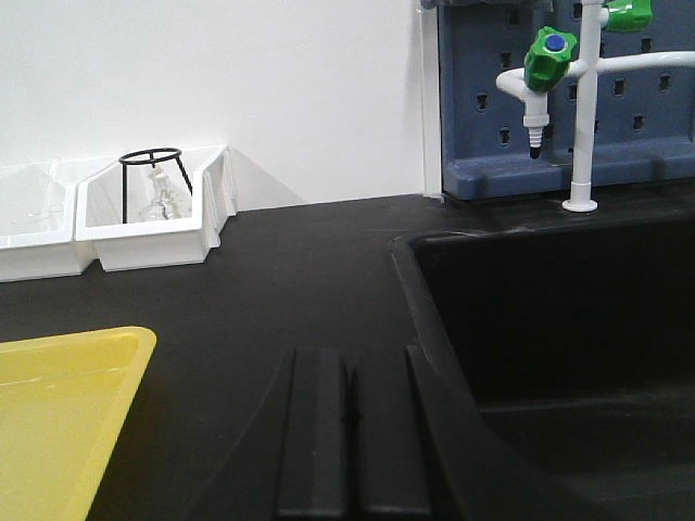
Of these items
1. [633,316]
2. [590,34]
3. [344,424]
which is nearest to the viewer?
[344,424]

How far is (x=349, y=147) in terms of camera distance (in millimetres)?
861

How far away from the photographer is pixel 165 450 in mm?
377

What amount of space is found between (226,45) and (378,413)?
79.7 cm

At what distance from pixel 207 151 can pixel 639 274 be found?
64.4 cm

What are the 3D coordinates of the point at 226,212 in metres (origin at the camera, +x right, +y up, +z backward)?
(-0.192, 0.053, -0.848)

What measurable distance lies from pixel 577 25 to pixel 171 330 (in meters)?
0.70

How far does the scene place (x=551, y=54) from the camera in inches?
19.02

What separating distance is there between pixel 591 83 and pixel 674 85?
227 millimetres

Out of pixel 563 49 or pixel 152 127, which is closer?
pixel 563 49

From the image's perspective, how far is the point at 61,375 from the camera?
46.8 centimetres

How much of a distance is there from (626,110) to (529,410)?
476mm

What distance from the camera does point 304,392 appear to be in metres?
0.10

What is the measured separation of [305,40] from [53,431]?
0.62 meters

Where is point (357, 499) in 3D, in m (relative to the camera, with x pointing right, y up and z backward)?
(0.001, -0.035, -0.074)

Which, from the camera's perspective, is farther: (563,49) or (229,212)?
(229,212)

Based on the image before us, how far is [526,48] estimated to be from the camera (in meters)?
0.79

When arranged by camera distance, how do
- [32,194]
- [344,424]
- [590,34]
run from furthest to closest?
[32,194] → [590,34] → [344,424]

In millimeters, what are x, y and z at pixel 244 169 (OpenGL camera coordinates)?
(-166, 123, -867)

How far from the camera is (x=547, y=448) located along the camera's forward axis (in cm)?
70.1

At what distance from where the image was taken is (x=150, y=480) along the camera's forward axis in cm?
35.2

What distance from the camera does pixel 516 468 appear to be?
7.6cm

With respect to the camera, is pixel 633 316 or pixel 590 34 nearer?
pixel 590 34
